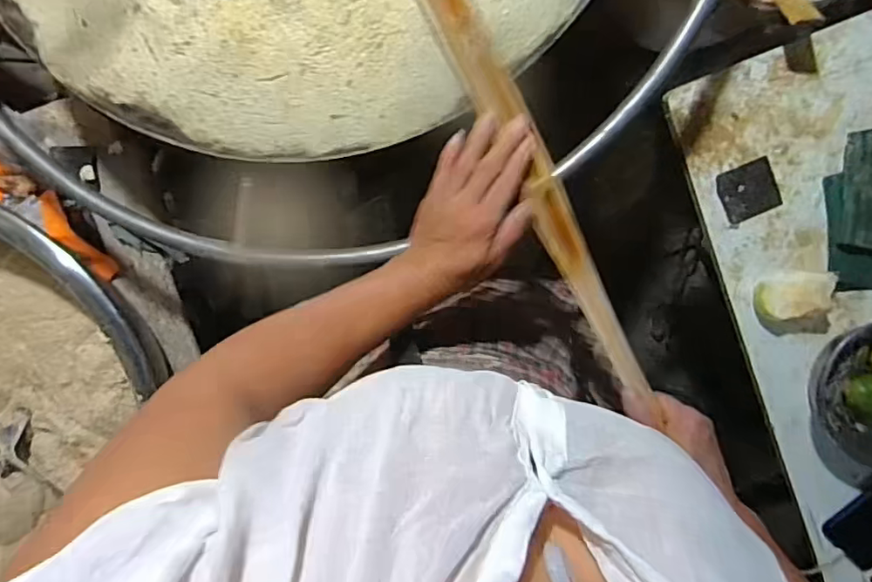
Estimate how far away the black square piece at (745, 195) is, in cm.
65.2
